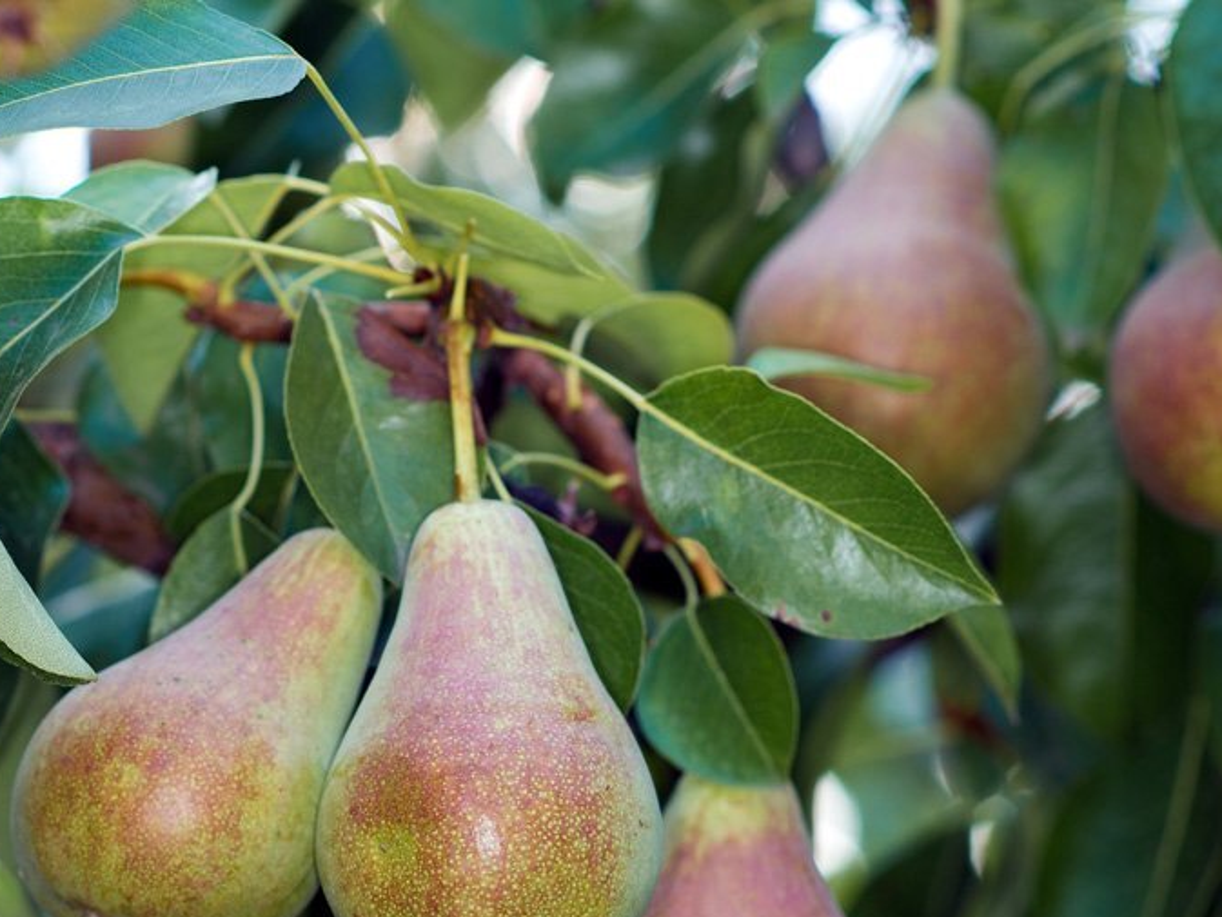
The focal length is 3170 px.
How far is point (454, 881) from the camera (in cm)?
51.4
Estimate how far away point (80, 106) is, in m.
0.544
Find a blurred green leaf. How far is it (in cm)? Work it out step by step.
Pixel: (801, 507)
Opposite edges: (649, 407), (957, 609)
Apparent size = √((957 − 649)² + (609 − 407)²) = 368 px
Physical size ≈ 6.6 cm
Distance from the camera = focal length × physical size ÷ apparent size = 3170 × 6.6 ÷ 368 = 56.9 cm
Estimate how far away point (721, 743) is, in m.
0.598
